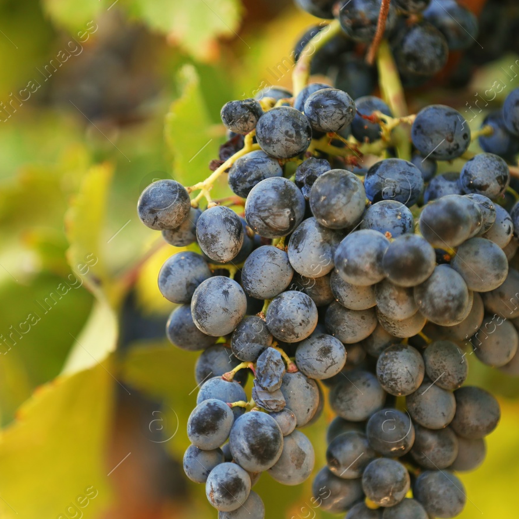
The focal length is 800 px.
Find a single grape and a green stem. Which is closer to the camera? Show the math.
Single grape: at (450, 221), depth ≈ 16.4 cm
Green stem: at (394, 97), depth ≈ 21.4 cm
Compare the depths: 16.4 < 21.4
Closer to the camera: single grape
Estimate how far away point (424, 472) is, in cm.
19.4
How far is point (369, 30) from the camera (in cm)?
20.9
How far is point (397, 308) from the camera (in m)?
0.17
